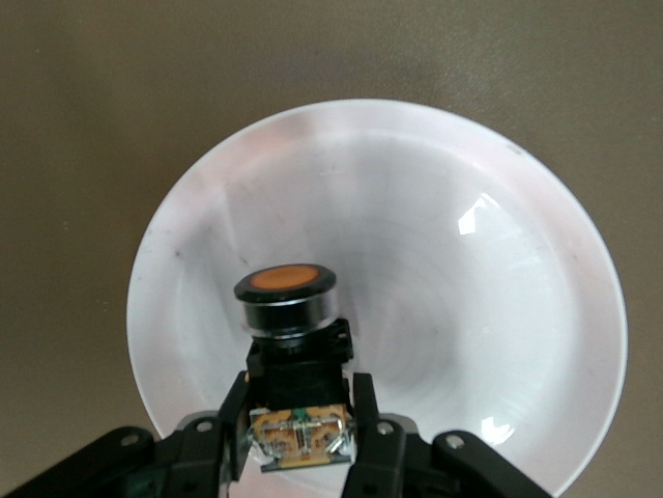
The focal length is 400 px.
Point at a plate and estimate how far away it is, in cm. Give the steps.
Pixel: (480, 293)
Opposite edges: (140, 247), (625, 320)
Apparent size = √((625 - 140)² + (320 - 247)²) = 490 px
Real size ≈ 18.2 cm
Distance = focal length · real size / apparent size = 400 · 18.2 / 490 = 14.9 cm
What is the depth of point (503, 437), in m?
0.16
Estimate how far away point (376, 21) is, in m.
0.14
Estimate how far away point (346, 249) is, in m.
0.16
